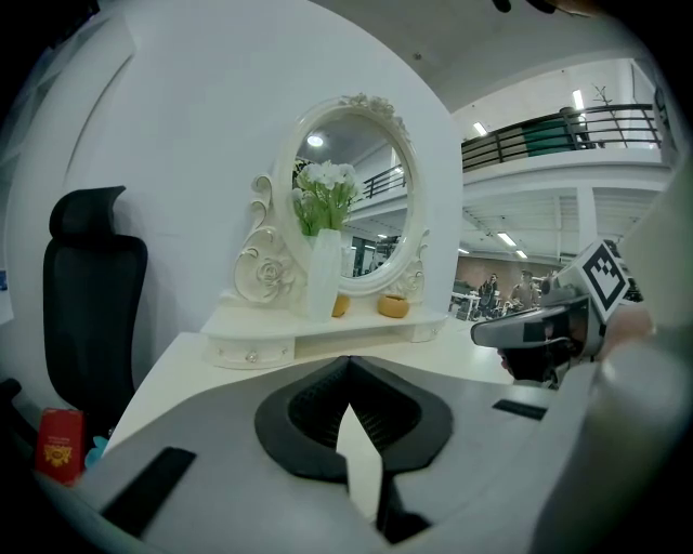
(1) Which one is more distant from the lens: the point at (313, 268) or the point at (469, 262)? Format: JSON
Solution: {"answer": "point at (469, 262)"}
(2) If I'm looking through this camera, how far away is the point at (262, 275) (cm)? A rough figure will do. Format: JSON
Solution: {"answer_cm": 36}
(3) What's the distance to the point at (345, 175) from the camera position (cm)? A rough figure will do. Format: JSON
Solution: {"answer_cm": 30}
